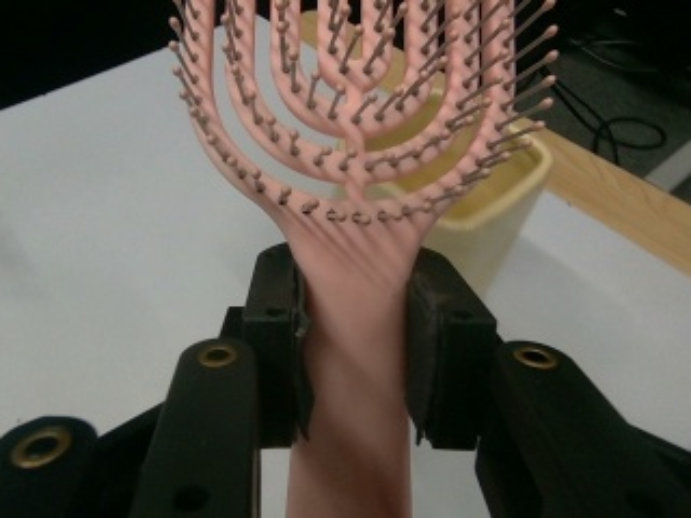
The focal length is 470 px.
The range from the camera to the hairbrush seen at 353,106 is 8 cm.
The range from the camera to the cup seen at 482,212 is 20 cm.
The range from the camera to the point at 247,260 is 32 cm.
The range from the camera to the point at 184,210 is 34 cm.
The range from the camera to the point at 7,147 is 37 cm.
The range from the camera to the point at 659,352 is 29 cm.
